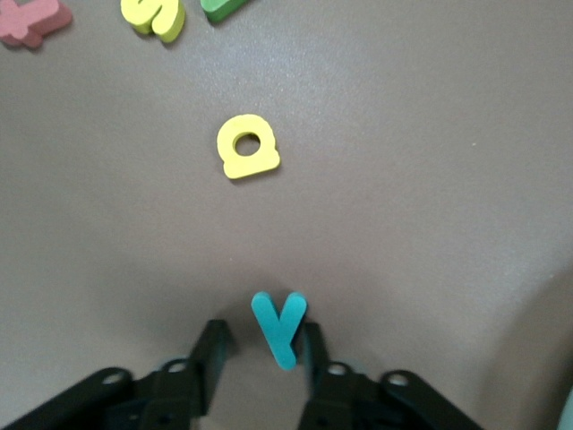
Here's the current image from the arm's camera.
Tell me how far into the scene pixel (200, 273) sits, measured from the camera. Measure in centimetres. Roughly 15.6 centimetres.
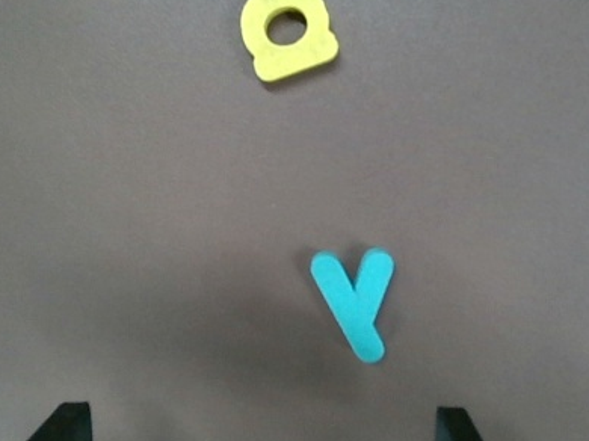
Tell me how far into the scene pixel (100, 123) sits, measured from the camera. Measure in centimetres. Roughly 17.4 centimetres.
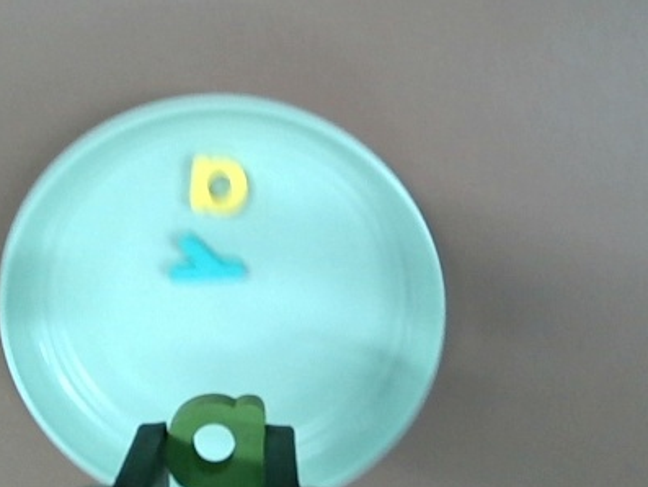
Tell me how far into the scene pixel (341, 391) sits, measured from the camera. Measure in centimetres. Roughly 31.5 centimetres.
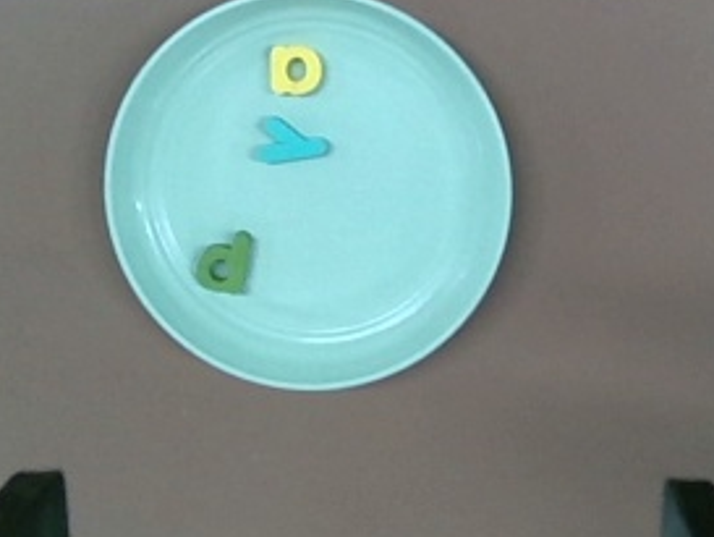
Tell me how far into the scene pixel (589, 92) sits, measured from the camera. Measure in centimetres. Roughly 49.8 centimetres.
